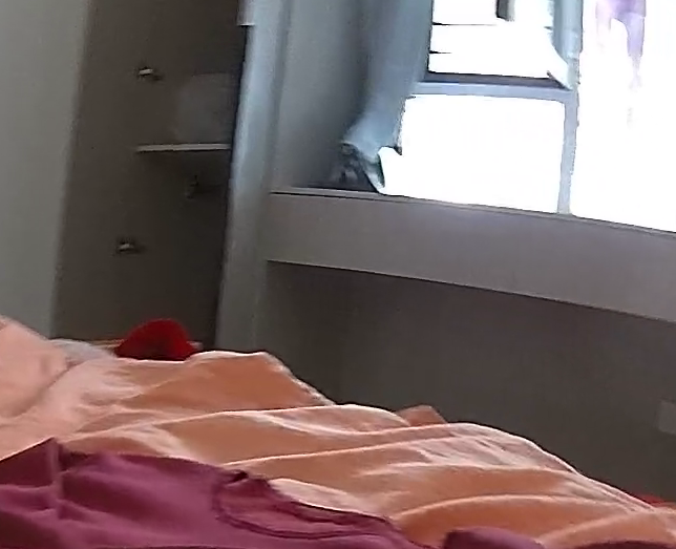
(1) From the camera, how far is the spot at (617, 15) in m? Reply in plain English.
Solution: In this image, the depth of the spot at (617, 15) is roughly 2.65 meters.
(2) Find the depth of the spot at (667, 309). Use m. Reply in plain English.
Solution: In camera coordinates, the spot at (667, 309) has a depth of 1.65 meters.
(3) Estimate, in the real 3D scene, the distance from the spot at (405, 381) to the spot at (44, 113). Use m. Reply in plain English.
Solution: The straight-line distance between the spot at (405, 381) and the spot at (44, 113) is 1.35 meters.
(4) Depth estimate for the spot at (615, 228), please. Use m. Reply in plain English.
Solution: The spot at (615, 228) lies at roughly 1.72 meters from the camera.
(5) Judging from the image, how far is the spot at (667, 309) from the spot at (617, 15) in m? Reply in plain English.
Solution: From the spot at (667, 309) to the spot at (617, 15) it is 1.47 meters.
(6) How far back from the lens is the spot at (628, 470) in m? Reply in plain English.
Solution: The range from the camera to the spot at (628, 470) is 2.11 meters.
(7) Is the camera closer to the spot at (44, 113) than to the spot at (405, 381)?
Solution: yes
